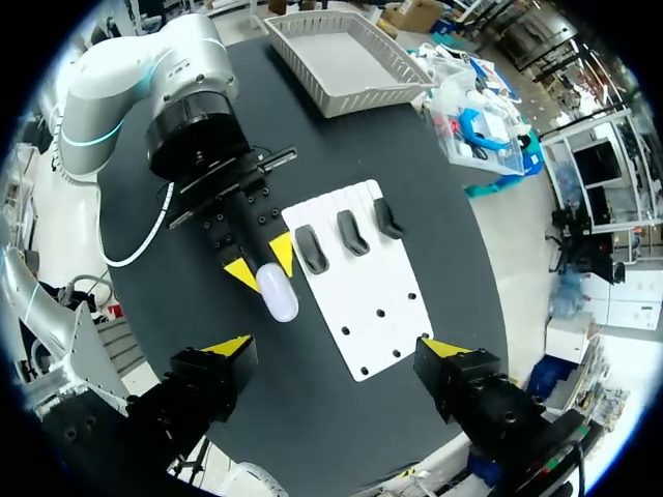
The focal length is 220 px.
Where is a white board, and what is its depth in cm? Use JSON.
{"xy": [359, 287], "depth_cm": 32.7}
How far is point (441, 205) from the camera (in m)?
0.370
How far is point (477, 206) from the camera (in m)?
1.333
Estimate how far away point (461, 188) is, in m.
0.384
